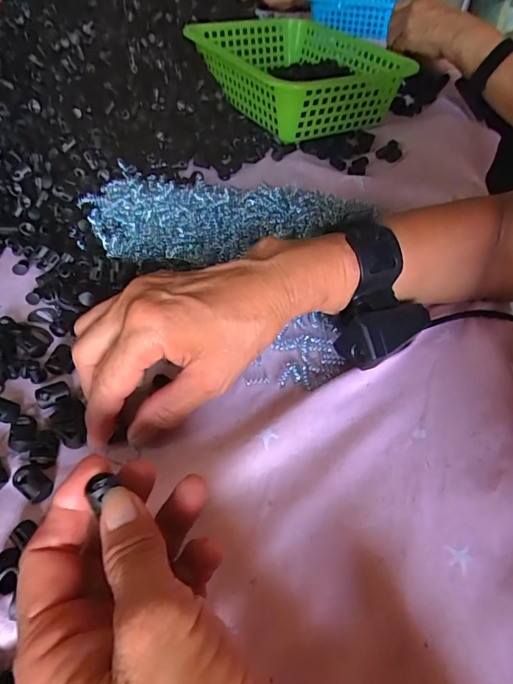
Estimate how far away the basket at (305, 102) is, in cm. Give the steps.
Edges: (183, 29), (392, 102)
Real size ≈ 32.1 cm
Size in the image = √((392 - 183)² + (102 - 29)²) = 221 px
Focal length ≈ 440 px
Distance = focal length × real size / size in the image = 440 × 32.1 / 221 = 63.9 cm
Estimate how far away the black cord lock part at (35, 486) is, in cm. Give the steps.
Edges: (18, 468), (47, 498)
Real size ≈ 2.3 cm
Size in the image = √((47 - 18)² + (498 - 468)²) = 42 px
Distance = focal length × real size / size in the image = 440 × 2.3 / 42 = 24.1 cm
